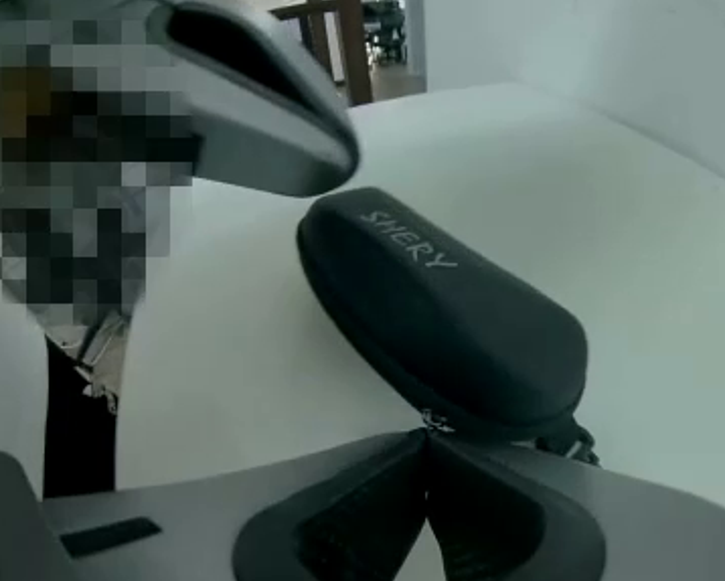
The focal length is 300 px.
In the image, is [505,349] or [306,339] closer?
[505,349]

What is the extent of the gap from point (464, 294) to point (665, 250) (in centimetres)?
18.9

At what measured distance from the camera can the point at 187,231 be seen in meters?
0.307

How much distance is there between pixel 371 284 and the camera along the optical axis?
131 mm

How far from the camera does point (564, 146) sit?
27.7cm

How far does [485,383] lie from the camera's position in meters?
0.105

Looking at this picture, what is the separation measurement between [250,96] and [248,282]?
165 millimetres

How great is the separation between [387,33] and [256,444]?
214.04 inches

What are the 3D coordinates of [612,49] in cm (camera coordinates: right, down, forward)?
(32.7, -34.4, 26.3)

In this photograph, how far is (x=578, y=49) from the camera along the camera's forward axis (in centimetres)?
31.7

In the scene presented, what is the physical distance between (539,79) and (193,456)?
2.211 ft

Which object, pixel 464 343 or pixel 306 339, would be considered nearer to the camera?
pixel 464 343

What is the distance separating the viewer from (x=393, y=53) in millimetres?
4070

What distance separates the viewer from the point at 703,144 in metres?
0.199

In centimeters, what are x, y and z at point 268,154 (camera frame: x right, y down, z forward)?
(-3.0, -4.0, 8.9)

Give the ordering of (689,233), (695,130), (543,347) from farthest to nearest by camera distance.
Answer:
(695,130)
(689,233)
(543,347)

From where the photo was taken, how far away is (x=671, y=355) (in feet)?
0.375

